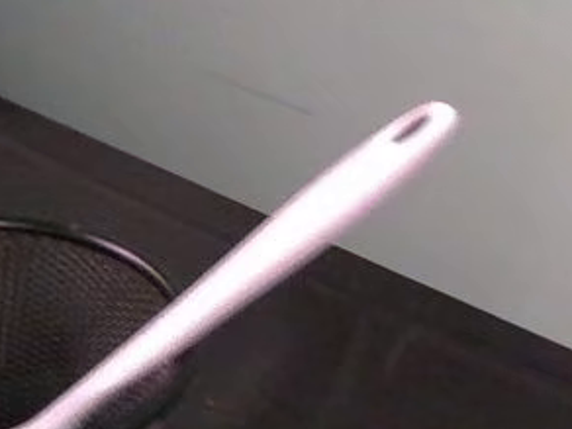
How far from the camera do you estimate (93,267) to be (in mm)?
221

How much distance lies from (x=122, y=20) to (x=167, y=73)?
0.069 m

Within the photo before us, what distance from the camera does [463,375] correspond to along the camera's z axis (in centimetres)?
37.7

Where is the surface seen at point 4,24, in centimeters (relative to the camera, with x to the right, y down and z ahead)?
(-30.1, -20.5, 86.4)

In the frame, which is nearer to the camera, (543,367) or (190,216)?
(543,367)

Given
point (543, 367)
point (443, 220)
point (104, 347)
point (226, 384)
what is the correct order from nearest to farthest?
point (104, 347), point (226, 384), point (543, 367), point (443, 220)

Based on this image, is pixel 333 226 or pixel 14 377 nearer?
pixel 333 226

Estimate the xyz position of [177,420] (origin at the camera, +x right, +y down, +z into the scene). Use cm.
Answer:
(-4.4, 8.4, 32.3)

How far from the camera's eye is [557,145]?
68.1 centimetres

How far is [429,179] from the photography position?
74.2 cm

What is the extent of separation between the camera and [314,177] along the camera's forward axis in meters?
0.786

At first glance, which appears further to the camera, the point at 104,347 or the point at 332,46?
the point at 332,46

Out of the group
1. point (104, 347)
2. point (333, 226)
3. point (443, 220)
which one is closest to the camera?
point (333, 226)

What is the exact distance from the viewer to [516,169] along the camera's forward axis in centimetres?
70.4

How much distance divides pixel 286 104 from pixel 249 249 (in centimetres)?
59.7

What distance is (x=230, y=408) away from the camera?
33.1 centimetres

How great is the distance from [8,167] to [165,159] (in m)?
0.416

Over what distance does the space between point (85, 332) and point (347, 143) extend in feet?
1.815

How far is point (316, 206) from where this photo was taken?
0.175 meters

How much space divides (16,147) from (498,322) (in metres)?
0.287

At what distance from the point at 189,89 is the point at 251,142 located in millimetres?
84

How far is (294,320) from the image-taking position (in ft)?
1.262

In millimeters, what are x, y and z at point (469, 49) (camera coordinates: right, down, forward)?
(164, -148, 679)
